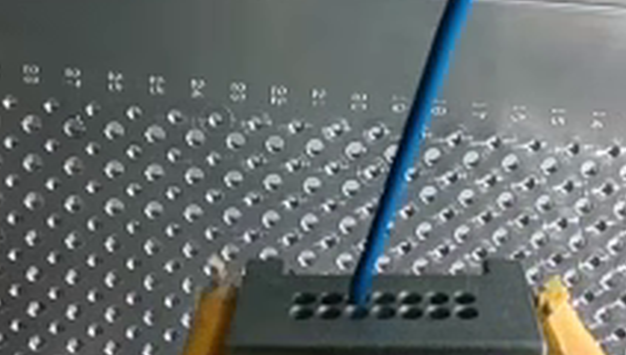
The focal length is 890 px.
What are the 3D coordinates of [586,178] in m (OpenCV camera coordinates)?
(0.139, 0.001, 0.445)

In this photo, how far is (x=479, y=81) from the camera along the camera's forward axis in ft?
1.422

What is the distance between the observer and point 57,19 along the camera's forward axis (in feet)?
1.430

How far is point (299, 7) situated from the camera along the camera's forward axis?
0.428 meters

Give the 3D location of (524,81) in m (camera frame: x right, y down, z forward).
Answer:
(0.104, -0.047, 0.432)

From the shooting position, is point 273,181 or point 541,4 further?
point 273,181

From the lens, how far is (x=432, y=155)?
447 mm

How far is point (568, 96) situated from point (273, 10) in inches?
5.93

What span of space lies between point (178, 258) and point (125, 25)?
0.399ft

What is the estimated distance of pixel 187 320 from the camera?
47.9cm

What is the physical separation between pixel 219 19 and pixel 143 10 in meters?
0.037

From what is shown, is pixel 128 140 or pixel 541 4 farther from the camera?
pixel 128 140

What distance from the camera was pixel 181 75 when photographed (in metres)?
0.441

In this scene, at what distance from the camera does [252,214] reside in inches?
18.08

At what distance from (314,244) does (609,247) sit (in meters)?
0.155

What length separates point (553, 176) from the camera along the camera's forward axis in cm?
44.5

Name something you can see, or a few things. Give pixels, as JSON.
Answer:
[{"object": "grey connector", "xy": [388, 312]}]

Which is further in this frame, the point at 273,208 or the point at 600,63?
the point at 273,208
